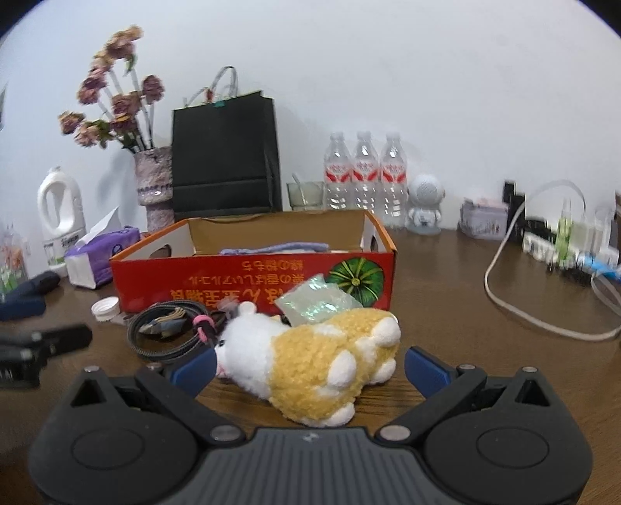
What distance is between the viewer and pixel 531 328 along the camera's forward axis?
247mm

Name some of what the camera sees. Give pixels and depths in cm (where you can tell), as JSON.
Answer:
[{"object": "purple cloth", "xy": [276, 248]}, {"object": "red cardboard box", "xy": [252, 276], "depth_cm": 28.0}, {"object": "crumpled clear wrapper", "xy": [314, 301]}, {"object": "worktop", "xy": [485, 350], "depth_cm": 22.7}]

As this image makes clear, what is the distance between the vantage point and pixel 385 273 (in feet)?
0.887

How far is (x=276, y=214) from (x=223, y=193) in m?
0.212

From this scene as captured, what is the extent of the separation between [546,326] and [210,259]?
36.7cm

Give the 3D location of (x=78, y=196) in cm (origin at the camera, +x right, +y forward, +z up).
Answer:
(-52.7, 47.4, 18.9)

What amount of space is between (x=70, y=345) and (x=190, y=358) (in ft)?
0.378

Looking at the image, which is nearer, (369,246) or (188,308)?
(188,308)

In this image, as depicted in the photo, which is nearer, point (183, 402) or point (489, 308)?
point (183, 402)

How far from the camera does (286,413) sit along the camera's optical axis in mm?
160

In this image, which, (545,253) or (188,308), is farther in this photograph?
(545,253)

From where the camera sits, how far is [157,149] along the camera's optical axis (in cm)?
60.8

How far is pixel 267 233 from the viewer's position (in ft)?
1.620

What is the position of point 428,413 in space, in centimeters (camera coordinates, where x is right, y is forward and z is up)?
(2.9, 6.3, -3.4)

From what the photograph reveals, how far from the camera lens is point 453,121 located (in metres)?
0.554

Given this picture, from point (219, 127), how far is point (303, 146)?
0.209 metres

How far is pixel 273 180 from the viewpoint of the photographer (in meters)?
0.621

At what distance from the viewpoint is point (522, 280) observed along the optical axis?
1.175ft
